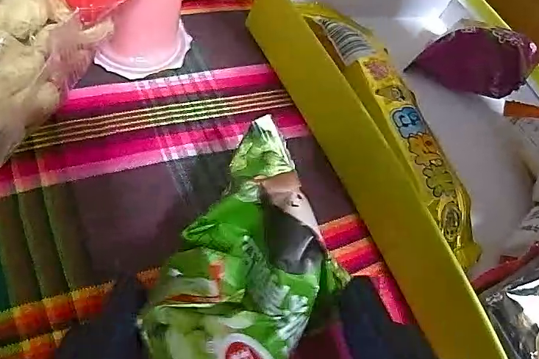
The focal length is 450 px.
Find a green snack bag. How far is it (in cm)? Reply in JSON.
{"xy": [224, 319], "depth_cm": 10.0}
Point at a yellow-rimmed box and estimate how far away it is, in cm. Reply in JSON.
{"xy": [436, 289], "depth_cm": 13.1}
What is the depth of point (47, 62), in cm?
12.8
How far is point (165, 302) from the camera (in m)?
0.105
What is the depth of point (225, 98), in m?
0.178
